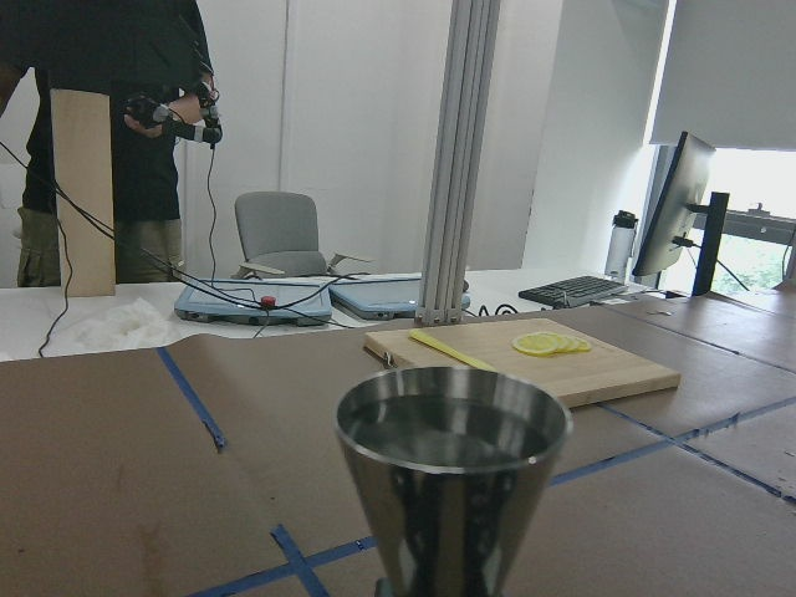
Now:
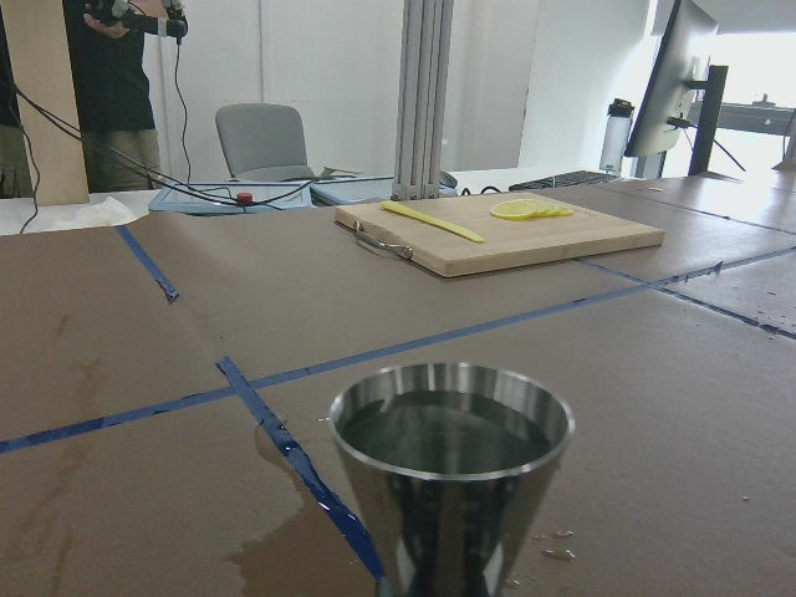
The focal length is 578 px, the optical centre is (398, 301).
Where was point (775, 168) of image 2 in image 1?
[776, 288]
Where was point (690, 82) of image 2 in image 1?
[693, 206]
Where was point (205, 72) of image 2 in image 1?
[227, 160]
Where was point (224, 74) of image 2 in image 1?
[245, 161]
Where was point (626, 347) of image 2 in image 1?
[658, 522]
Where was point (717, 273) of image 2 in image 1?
[734, 425]
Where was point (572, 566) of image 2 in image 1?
out of view
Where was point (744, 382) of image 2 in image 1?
[774, 570]
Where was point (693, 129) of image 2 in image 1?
[696, 249]
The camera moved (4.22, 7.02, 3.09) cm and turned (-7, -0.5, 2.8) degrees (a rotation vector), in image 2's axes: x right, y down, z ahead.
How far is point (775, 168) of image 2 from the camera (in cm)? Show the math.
Match in image 1: (776, 288)
Lens distortion: small
With the camera's turn undone = (776, 288) rotated by (7, 0.5, -2.8) degrees = (785, 198)
Parallax in y = 198 − 168 = 30 px
Pixels from centre = 198 − 301 = -103 px
Depth = (focal length × move down − pixels from centre × move ahead) / parallax = (578 × 7.02 − (-103) × 3.09) / 30 = (4057.56 − (-318.27)) / 30 = 4375.83 / 30 = 145.9 cm
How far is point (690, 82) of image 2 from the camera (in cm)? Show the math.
Match in image 1: (693, 206)
Lens distortion: small
With the camera's turn undone = (693, 206) rotated by (7, 0.5, -2.8) degrees = (701, 116)
Parallax in y = 116 − 82 = 34 px
Pixels from centre = 116 − 301 = -185 px
Depth = (focal length × move down − pixels from centre × move ahead) / parallax = (578 × 7.02 − (-185) × 3.09) / 34 = (4057.56 − (-571.65)) / 34 = 4629.21 / 34 = 136.2 cm
